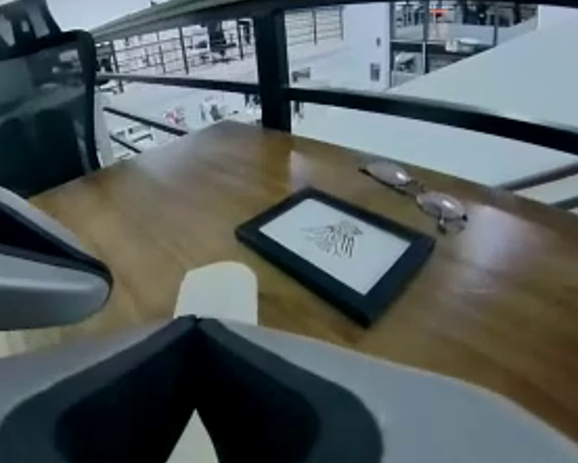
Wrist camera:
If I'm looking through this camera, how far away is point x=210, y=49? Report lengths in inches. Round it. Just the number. 183
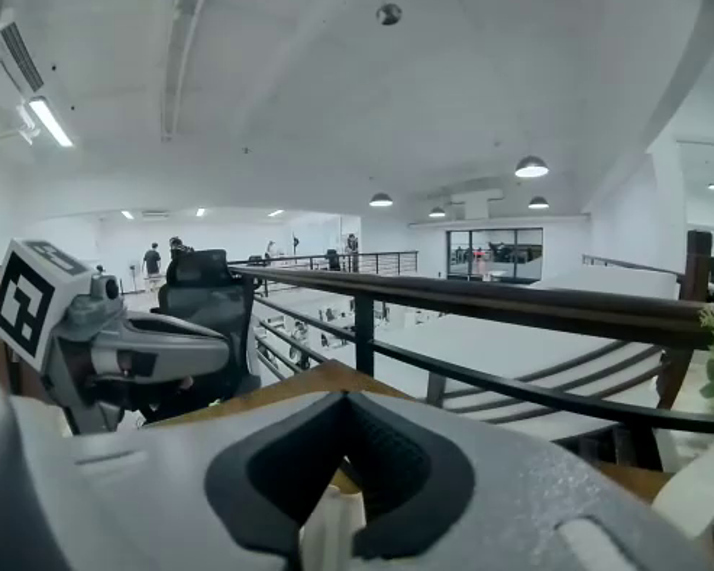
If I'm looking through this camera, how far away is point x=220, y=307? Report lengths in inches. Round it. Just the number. 36
